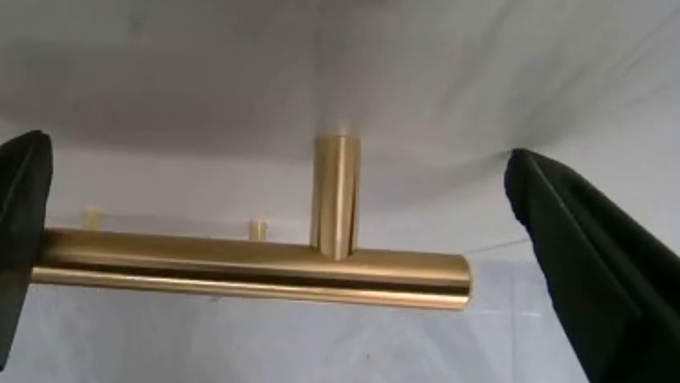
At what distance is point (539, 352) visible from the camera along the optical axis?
550 mm

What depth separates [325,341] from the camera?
1.673ft

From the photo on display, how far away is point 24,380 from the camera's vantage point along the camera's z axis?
0.453 metres

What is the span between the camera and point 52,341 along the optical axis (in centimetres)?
46.2

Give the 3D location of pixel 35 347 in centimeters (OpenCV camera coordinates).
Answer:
(-24.7, 12.8, 45.8)

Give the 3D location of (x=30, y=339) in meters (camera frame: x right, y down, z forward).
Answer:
(-0.251, 0.122, 0.457)

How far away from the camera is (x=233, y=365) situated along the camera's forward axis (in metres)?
0.492

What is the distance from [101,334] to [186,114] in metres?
0.402

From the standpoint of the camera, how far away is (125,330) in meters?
0.476

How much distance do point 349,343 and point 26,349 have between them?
26.6 cm

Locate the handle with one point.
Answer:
(208, 270)

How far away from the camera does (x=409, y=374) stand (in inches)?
20.57

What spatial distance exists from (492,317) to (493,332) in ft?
0.041

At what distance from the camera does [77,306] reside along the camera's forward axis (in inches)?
18.53
